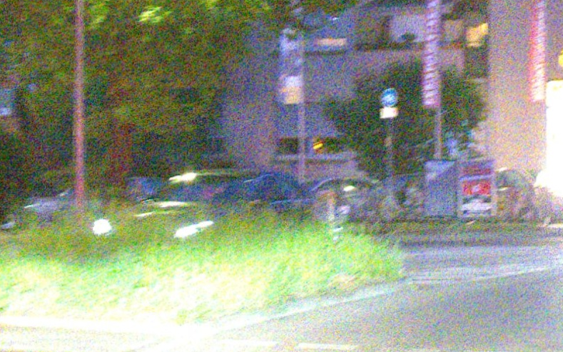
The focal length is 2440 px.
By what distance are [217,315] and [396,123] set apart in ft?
143

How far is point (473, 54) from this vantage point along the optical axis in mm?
64223

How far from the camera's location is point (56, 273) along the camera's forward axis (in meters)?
21.7

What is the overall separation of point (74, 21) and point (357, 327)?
2175cm

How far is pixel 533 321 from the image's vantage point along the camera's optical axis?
22.8m

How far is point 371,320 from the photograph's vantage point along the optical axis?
22.2 meters

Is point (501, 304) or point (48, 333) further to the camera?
point (501, 304)

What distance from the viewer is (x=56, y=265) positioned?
21.9 meters

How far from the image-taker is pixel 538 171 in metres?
60.7

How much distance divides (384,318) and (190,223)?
3158 millimetres

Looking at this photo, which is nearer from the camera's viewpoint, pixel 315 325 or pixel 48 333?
pixel 48 333

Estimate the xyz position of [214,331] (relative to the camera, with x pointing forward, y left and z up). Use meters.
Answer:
(20.53, 0.56, -1.30)

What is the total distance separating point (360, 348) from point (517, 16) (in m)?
52.0

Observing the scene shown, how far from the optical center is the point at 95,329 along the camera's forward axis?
19474mm

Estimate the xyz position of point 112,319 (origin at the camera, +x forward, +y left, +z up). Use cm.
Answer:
(2053, 142, -120)

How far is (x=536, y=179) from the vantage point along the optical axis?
58411mm

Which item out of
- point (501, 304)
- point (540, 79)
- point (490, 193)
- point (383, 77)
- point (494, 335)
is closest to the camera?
point (494, 335)

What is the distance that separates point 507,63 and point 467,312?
47132mm

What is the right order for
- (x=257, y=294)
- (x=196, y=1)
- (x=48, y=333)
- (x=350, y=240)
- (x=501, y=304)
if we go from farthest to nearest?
(x=196, y=1) > (x=350, y=240) > (x=501, y=304) > (x=257, y=294) > (x=48, y=333)

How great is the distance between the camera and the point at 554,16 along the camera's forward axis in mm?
61390

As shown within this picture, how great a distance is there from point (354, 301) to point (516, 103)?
46.3 metres

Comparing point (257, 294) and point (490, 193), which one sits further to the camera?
point (490, 193)

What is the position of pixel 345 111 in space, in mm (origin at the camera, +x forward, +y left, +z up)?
(73835, -1938, 1914)
